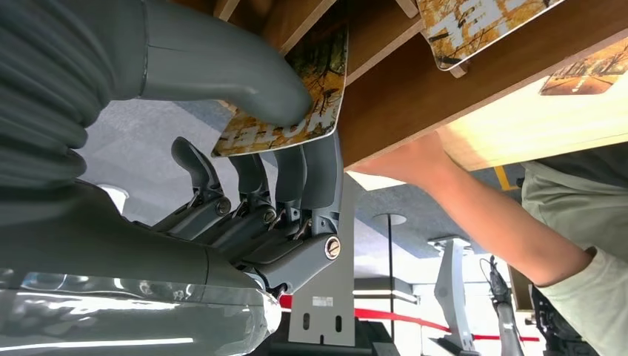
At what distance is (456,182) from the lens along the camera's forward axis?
1.229 feet

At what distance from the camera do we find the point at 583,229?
0.626 m

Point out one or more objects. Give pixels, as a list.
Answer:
- card (324, 98)

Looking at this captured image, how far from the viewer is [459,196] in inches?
15.13
